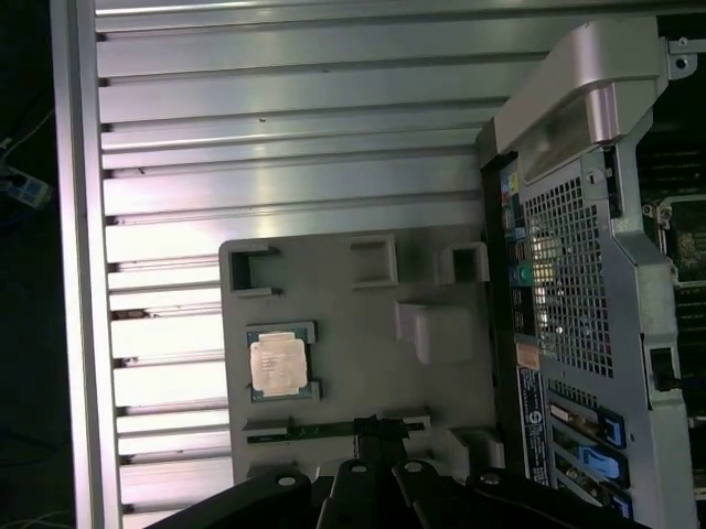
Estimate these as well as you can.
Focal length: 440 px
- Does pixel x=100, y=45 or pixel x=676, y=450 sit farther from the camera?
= pixel x=100, y=45
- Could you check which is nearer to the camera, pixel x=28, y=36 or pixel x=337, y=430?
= pixel x=337, y=430
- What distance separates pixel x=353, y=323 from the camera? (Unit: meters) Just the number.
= 0.359
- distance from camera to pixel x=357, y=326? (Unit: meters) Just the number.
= 0.359
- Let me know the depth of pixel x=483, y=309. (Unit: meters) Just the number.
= 0.364
